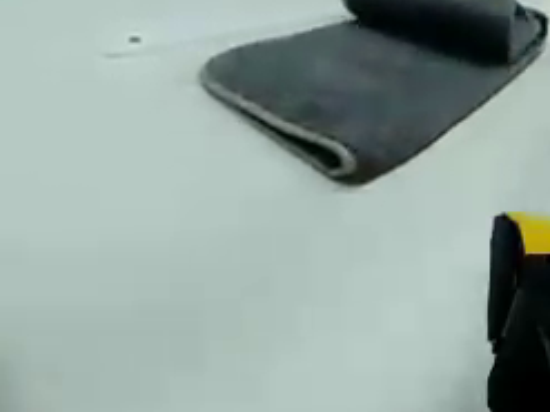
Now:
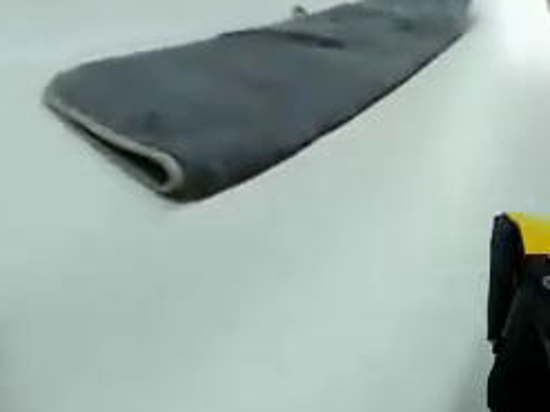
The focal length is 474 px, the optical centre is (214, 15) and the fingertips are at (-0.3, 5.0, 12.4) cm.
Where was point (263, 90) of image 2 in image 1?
[398, 77]
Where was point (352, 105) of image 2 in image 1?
[476, 97]
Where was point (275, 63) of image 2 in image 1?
[400, 49]
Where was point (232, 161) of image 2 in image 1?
[390, 149]
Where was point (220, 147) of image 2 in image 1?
[378, 135]
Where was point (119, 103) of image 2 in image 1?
[279, 88]
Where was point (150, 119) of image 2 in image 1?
[308, 105]
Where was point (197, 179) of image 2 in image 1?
[365, 165]
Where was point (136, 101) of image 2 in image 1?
[294, 86]
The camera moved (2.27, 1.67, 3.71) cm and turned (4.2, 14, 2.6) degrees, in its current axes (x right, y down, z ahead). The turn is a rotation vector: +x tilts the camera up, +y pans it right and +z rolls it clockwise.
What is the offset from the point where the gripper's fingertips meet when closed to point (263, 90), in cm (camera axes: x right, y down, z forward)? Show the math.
In image 1: (398, 77)
Lens distortion: too large to triangulate
Estimated depth ≈ 31.3 cm
Right of the camera = (x - centre x) × depth / focal length = (263 - 214) × 31.3 / 474 = 3.2 cm
Down from the camera = (y - centre y) × depth / focal length = (90 - 15) × 31.3 / 474 = 5.0 cm
Offset = (right, down, depth) - fingertips = (3.2, 5.0, 31.3) - (-0.3, 5.0, 12.4) = (3.5, 0.0, 18.9) cm
Would the fingertips close on that exact spot? no
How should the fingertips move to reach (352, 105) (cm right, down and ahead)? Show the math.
In image 1: (476, 97)
Lens distortion: too large to triangulate
Estimated depth ≈ 30.2 cm
Right of the camera ≈ 9.2 cm
Down from the camera ≈ 6.0 cm
Offset = (right, down, depth) - fingertips = (9.2, 6.0, 30.2) - (-0.3, 5.0, 12.4) = (9.5, 1.0, 17.8) cm
Would the fingertips close on that exact spot? no
